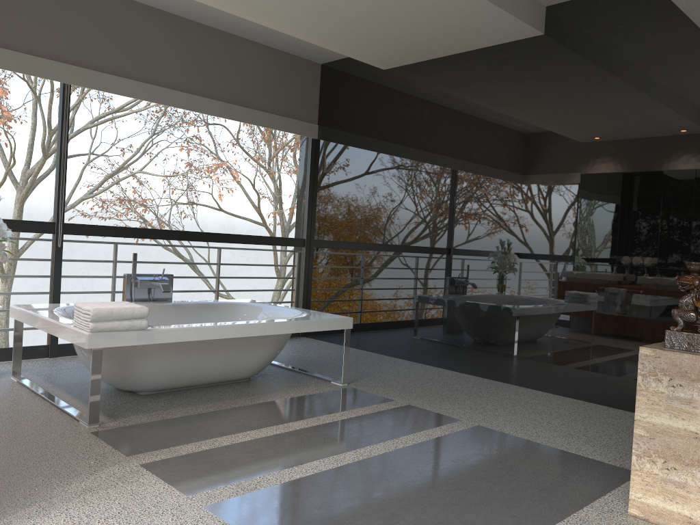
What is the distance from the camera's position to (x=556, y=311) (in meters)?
4.62

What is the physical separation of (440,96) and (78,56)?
305 centimetres

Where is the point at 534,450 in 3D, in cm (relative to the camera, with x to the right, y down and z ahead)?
(99, 104, 325)

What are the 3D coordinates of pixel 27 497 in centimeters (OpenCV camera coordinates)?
(-123, 93, 232)

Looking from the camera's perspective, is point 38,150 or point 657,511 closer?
point 657,511

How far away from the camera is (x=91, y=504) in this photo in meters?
2.30

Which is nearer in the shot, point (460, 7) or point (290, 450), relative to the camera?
point (290, 450)

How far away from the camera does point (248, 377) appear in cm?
439

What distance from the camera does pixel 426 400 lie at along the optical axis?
4179 mm

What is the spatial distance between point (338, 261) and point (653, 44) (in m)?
3.44

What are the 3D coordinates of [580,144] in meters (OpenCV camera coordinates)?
(1.72, -0.83, 4.52)

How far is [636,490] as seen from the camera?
2.47 meters

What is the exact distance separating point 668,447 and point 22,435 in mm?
2949

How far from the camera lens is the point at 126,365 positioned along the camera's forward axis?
3.66 metres

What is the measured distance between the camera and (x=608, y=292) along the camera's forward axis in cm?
434

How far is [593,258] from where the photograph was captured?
4.43 metres

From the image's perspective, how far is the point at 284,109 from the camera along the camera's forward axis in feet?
20.7

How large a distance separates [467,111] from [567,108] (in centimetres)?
92

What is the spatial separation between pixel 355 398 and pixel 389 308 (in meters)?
1.78

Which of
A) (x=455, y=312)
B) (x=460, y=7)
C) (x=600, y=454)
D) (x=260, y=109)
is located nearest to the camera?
(x=600, y=454)

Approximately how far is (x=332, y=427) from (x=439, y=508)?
43.1 inches

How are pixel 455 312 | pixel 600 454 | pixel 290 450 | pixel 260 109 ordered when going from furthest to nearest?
pixel 260 109
pixel 455 312
pixel 600 454
pixel 290 450

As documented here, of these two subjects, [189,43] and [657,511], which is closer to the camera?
[657,511]
